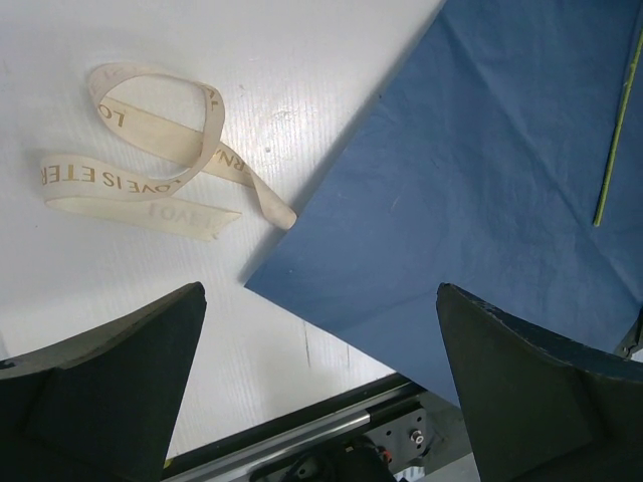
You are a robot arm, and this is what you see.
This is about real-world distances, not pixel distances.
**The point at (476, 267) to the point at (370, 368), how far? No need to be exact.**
About 150 mm, straight-line.

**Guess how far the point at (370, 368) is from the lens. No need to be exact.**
390 mm, roughly.

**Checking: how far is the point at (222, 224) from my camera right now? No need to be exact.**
I'd estimate 287 mm.

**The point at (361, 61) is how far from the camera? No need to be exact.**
Looks like 296 mm.

